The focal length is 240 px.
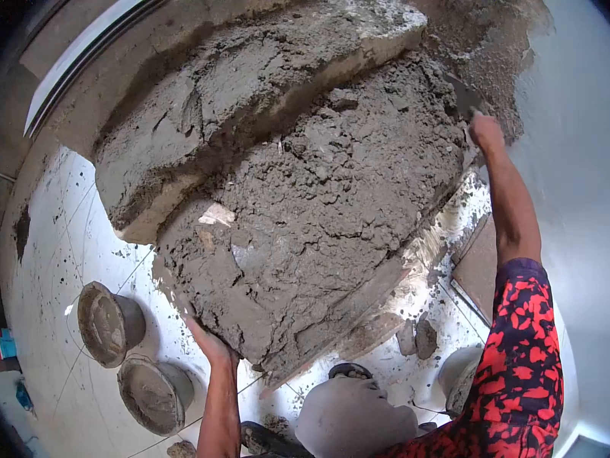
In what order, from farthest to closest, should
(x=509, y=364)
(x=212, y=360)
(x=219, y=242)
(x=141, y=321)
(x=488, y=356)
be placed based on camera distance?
(x=141, y=321) > (x=219, y=242) > (x=212, y=360) > (x=488, y=356) > (x=509, y=364)

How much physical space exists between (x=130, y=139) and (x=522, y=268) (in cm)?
65.6

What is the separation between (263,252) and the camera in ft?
1.38

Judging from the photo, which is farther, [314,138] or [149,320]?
[149,320]

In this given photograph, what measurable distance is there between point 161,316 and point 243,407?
1.207 feet

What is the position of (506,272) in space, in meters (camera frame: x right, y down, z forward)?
(0.239, 0.049, 0.199)

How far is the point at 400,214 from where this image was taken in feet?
1.44

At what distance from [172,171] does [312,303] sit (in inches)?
13.50

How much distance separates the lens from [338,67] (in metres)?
0.42

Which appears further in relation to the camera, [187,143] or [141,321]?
[141,321]

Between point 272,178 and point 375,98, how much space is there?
1.036 feet

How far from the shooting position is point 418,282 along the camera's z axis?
578 mm

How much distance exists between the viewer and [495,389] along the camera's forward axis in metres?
0.11

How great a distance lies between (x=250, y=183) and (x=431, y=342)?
60.5 cm

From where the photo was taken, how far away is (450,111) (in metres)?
0.50

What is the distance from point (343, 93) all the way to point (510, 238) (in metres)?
0.42

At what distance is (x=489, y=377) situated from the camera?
132 mm

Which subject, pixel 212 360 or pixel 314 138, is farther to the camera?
pixel 314 138

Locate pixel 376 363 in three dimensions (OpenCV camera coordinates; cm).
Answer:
(19.0, 36.2, 53.7)

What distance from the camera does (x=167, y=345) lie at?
0.56 m

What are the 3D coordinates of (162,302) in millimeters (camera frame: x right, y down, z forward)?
(-431, 213, 589)

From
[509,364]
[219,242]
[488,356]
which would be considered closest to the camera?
[509,364]

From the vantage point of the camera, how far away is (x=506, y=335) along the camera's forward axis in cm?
15.4
